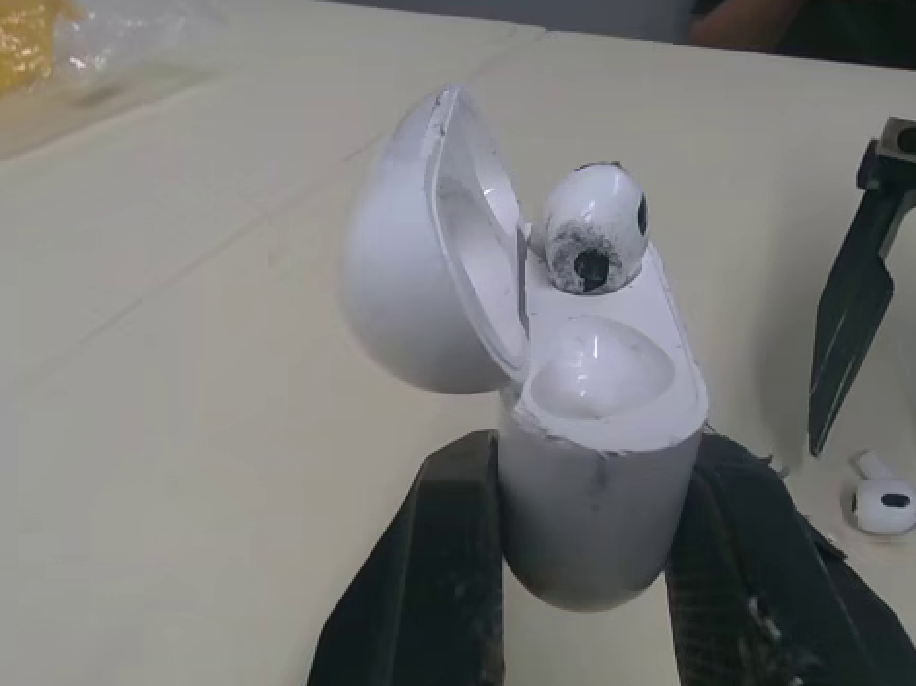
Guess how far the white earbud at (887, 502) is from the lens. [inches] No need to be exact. Looks like 8 inches.
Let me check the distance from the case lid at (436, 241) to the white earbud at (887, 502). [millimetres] About 181 millimetres apart.
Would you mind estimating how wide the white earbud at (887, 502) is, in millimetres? Probably around 16 millimetres.
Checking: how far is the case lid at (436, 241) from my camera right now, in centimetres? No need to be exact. Its depth is about 6 centimetres.
